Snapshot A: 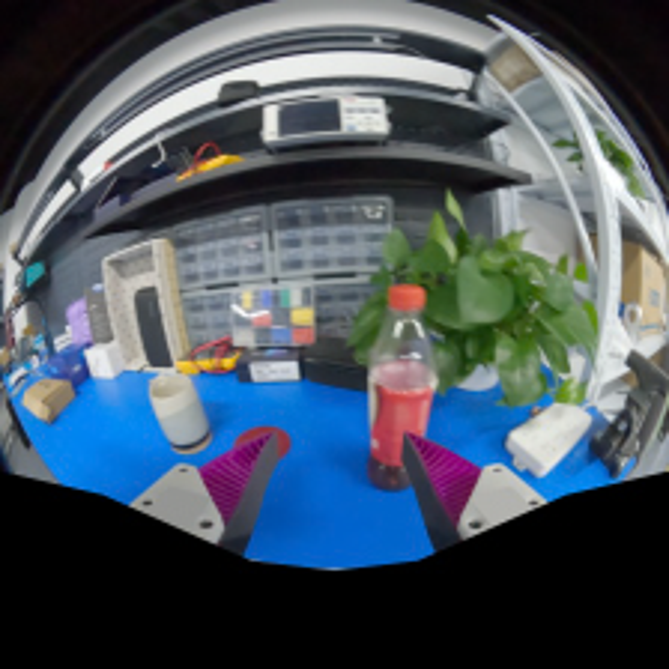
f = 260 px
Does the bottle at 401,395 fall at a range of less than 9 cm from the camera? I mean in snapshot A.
no
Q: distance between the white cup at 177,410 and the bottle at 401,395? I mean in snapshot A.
The bottle at 401,395 lies at a distance from the white cup at 177,410 of about 28.8 cm.
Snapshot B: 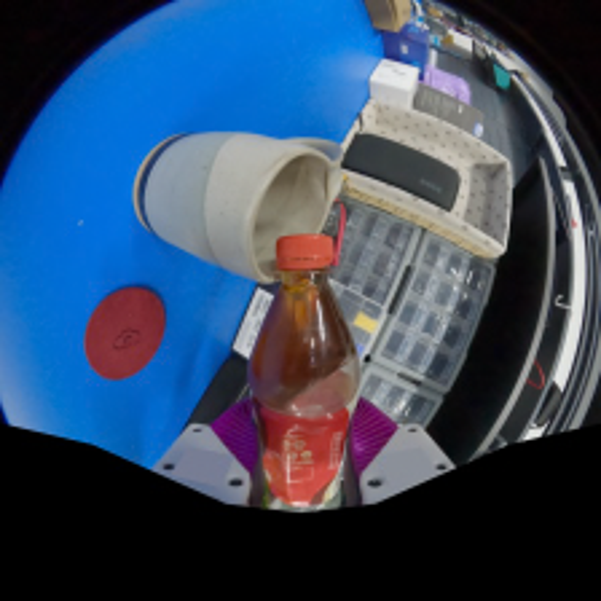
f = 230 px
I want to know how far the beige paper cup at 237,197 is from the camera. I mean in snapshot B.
The beige paper cup at 237,197 has a depth from the camera of 7.9 cm.
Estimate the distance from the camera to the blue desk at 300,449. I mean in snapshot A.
The depth of the blue desk at 300,449 is 34.1 cm.
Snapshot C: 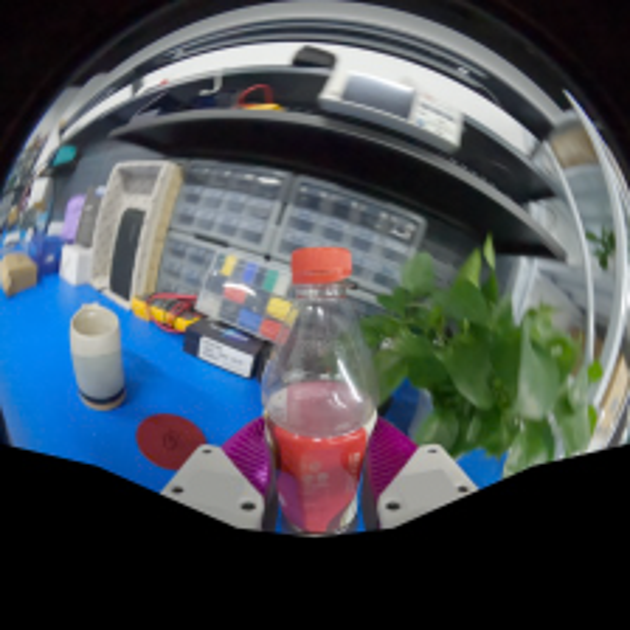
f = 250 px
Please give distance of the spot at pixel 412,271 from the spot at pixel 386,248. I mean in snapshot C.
The spot at pixel 386,248 lies at a distance from the spot at pixel 412,271 of about 13.9 cm.
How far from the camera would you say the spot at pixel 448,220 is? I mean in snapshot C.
Looking through the camera, the spot at pixel 448,220 is about 52.5 cm away.
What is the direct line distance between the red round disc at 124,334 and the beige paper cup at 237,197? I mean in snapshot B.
The Euclidean distance from the red round disc at 124,334 to the beige paper cup at 237,197 measures 14.8 cm.
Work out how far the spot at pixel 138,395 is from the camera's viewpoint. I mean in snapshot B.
The image puts the spot at pixel 138,395 at a depth of 17.6 cm.
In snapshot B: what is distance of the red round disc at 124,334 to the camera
The depth at the red round disc at 124,334 is 14.4 cm.
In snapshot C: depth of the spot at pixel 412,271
The spot at pixel 412,271 appears at a camera distance of 32.8 cm.
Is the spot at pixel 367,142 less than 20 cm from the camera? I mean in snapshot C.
no
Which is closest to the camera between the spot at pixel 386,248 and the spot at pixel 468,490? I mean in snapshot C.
Measured from the camera, the closer of the spot at pixel 386,248 and the spot at pixel 468,490 is the spot at pixel 468,490.
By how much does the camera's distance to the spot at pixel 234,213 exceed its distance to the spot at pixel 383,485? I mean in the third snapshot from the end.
From the camera, the spot at pixel 234,213 is more distant than the spot at pixel 383,485 by 28.3 cm.
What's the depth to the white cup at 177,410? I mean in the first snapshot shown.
From the look of it, the white cup at 177,410 is 29.4 cm from the camera.
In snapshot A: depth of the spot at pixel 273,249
From the look of it, the spot at pixel 273,249 is 56.4 cm from the camera.
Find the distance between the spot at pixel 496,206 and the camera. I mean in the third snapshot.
The image puts the spot at pixel 496,206 at a depth of 29.5 cm.
